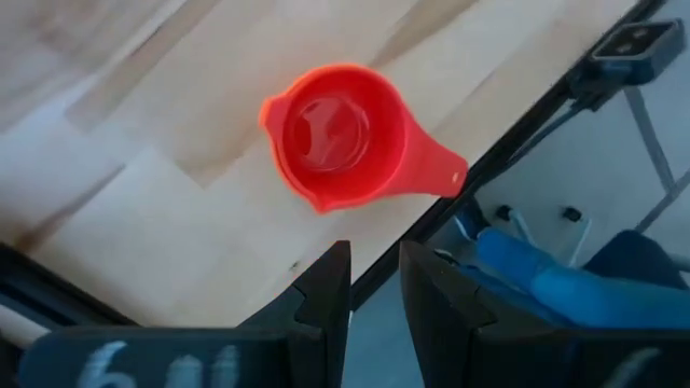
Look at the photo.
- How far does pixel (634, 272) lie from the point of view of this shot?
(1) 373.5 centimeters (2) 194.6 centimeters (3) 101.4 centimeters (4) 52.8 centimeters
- 3
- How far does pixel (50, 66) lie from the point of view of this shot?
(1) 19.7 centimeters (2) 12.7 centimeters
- 1
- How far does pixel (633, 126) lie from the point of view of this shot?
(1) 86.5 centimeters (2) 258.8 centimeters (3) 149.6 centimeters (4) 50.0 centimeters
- 3
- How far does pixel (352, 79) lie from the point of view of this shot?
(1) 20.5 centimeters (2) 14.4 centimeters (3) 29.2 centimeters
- 1
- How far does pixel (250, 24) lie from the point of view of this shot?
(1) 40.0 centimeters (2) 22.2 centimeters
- 2
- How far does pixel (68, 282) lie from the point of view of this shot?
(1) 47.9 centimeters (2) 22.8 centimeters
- 2
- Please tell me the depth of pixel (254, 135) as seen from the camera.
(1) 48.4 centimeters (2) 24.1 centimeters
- 2
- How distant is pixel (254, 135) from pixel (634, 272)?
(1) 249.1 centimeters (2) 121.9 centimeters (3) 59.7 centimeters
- 2
